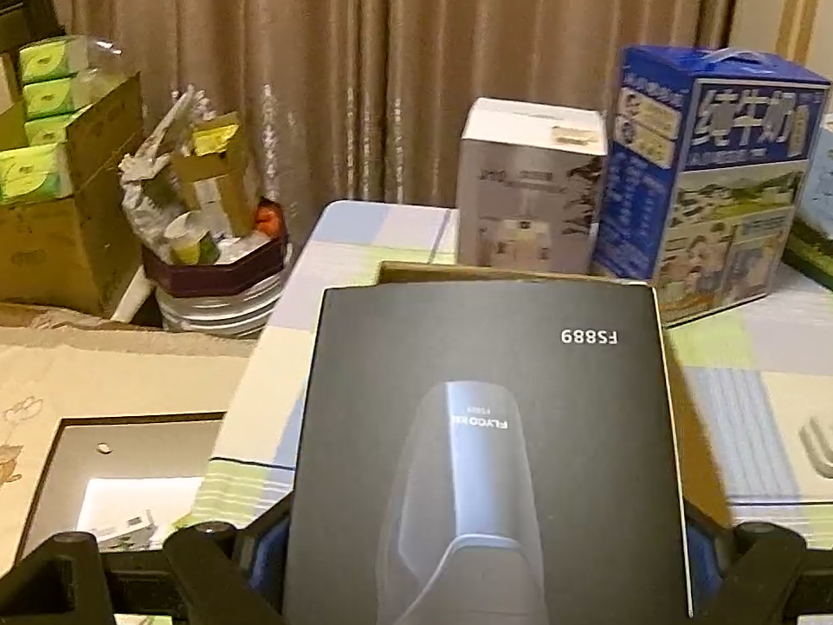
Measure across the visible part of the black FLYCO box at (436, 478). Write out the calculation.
Real span ≈ 7.2 cm
Endpoints: (296, 476), (679, 483)
Span in the image = √((679 − 296)² + (483 − 476)²) = 383 px
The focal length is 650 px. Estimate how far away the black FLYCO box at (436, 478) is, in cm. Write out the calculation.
Depth = focal length × real span ÷ span in the image = 650 × 7.2 ÷ 383 = 12.2 cm
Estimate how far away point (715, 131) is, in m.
0.53
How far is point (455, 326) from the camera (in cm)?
13.4
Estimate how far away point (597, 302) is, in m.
0.14
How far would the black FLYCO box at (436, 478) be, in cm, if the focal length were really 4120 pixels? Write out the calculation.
Depth = focal length × real span ÷ span in the image = 4120 × 7.2 ÷ 383 = 77.5 cm
